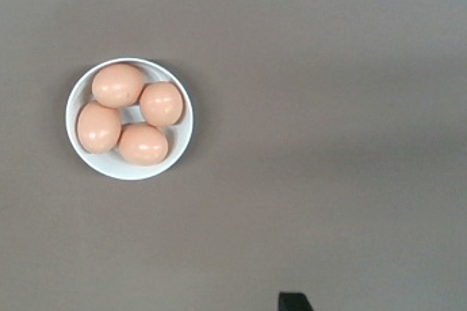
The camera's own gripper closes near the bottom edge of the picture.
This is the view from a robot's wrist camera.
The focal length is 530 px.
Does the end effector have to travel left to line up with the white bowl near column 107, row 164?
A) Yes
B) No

A)

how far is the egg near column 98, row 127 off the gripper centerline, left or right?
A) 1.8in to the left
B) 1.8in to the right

A)

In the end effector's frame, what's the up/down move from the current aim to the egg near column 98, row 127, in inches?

0.3in up.

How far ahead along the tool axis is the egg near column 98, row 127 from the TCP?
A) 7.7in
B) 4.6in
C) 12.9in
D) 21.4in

C)

